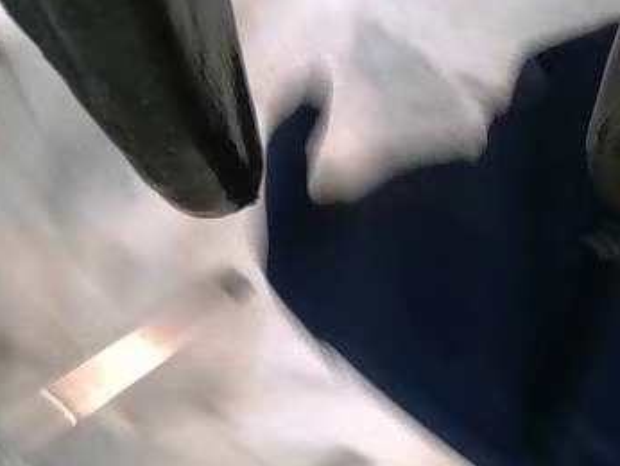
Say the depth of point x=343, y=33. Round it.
80 centimeters.
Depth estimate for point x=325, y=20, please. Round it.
80 centimeters, roughly.
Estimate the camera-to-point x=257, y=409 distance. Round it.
The depth is 98 centimeters.
